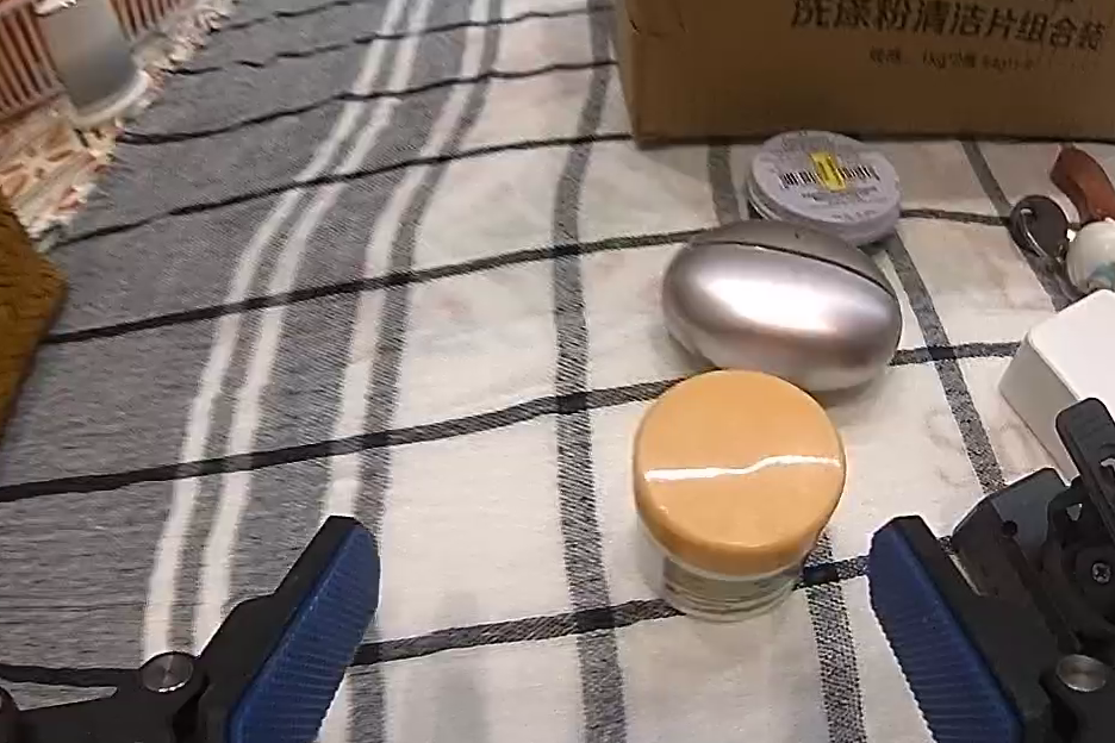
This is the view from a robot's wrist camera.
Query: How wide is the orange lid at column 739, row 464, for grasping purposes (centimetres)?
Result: around 3.9 centimetres
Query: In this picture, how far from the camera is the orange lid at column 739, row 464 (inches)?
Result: around 5.1 inches
